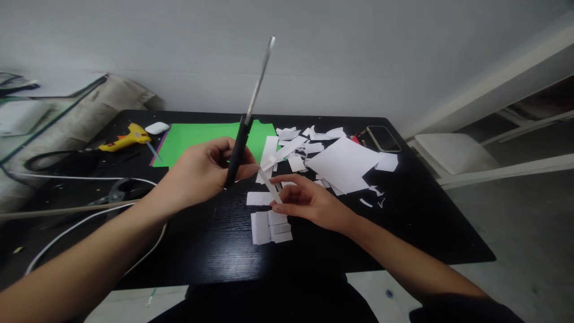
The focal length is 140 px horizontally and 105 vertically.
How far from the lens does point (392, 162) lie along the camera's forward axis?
42.0cm

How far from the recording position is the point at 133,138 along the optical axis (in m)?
0.401

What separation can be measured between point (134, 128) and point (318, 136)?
1.839ft

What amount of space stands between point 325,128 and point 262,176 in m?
0.396

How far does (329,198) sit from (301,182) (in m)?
0.053

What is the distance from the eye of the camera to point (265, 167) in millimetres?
387

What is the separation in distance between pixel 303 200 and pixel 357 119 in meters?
0.496

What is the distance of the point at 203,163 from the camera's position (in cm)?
16.0

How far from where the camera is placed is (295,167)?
0.393 m

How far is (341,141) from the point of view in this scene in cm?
45.7

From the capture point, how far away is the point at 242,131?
5.79 inches

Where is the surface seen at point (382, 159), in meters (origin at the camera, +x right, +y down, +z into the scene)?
(0.299, -0.004, 0.419)

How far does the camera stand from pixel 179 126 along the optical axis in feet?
1.532

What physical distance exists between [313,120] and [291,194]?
42.5 centimetres

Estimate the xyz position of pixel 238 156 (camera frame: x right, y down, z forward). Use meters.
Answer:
(-0.046, -0.006, 0.157)

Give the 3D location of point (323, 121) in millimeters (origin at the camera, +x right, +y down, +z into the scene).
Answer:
(165, -198, 540)

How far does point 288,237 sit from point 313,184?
172mm

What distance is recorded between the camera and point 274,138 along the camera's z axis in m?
0.457
